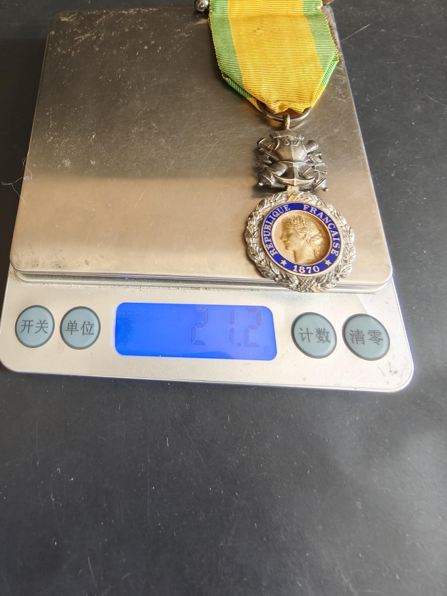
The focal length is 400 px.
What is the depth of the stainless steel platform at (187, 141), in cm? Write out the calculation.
Opposite edges: (11, 237), (386, 239)
Actual span ~ 11.5 cm
Span in the image = sqrt((386 - 11)**2 + (239 - 237)**2) = 375 px
Distance = focal length * actual span / span in the image = 400 * 11.5 / 375 = 12.3 cm
